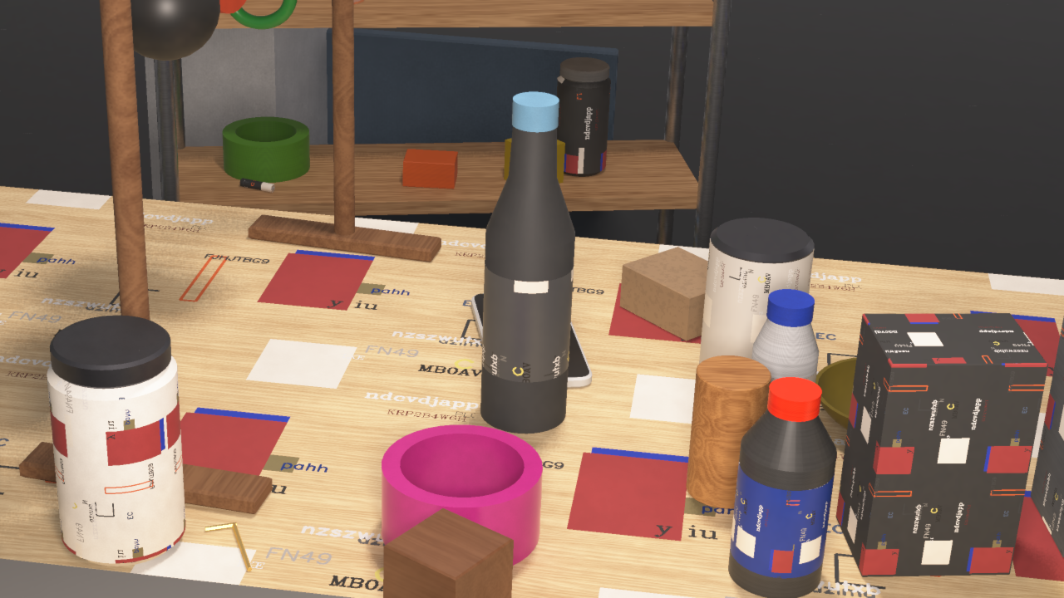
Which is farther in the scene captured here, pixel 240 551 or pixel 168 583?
pixel 240 551

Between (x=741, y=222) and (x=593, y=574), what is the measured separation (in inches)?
13.04

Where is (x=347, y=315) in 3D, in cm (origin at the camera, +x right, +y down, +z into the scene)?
(-14.2, 1.3, 137.5)

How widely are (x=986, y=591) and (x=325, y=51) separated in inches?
100.66

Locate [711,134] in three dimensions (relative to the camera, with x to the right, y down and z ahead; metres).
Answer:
(0.220, -0.200, 2.170)

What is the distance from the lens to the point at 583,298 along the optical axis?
1.418 meters

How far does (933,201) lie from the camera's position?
11.619 feet

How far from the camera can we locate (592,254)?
1497 millimetres

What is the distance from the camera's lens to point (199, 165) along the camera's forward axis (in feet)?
7.359

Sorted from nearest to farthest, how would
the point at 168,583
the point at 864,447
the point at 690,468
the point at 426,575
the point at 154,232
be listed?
the point at 168,583, the point at 426,575, the point at 864,447, the point at 690,468, the point at 154,232

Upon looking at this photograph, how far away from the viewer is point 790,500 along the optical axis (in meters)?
1.024

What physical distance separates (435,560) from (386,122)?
257.7 centimetres

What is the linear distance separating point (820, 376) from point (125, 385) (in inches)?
19.67

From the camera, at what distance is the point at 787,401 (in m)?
1.012

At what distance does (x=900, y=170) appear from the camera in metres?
3.689

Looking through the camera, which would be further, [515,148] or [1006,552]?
[515,148]

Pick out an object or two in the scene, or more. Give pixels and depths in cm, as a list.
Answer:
- hex key (238,539): 108.4 cm

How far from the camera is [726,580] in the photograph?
107.0 centimetres
